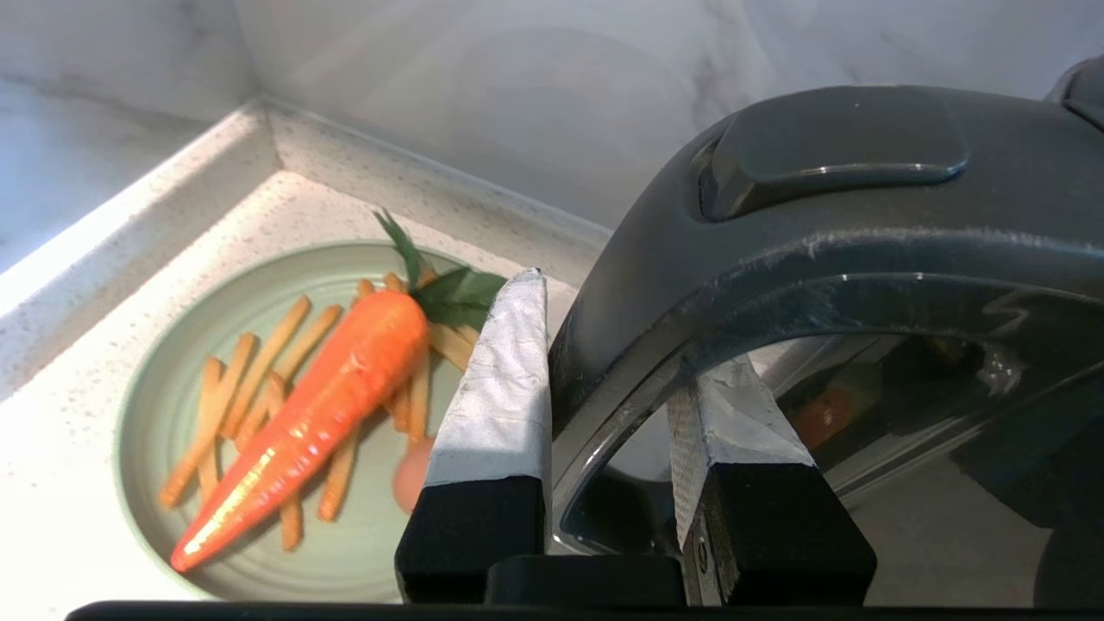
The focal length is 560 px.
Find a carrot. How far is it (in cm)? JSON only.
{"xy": [373, 352], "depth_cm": 26.2}
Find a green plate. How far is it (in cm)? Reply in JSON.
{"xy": [339, 570], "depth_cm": 24.5}
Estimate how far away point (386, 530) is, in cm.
25.8
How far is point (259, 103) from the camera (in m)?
0.366
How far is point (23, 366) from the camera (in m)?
0.273
